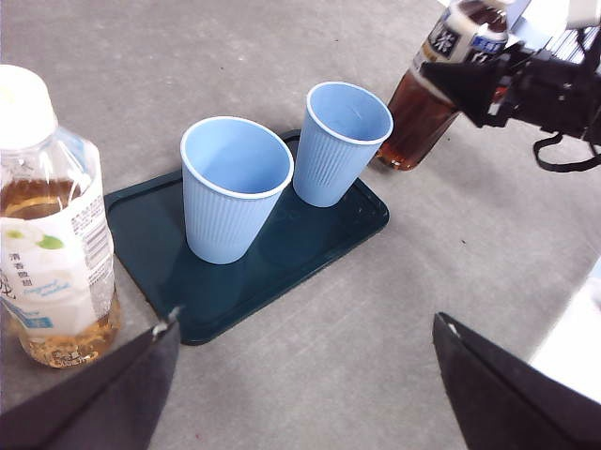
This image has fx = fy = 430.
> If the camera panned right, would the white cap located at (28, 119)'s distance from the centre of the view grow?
yes
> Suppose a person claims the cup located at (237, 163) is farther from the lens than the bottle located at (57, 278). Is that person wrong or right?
right
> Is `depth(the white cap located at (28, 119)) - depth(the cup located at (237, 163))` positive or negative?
negative
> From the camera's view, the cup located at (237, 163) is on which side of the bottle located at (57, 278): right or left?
right
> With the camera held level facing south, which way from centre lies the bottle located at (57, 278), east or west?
east
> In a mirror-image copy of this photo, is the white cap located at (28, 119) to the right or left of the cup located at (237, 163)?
right
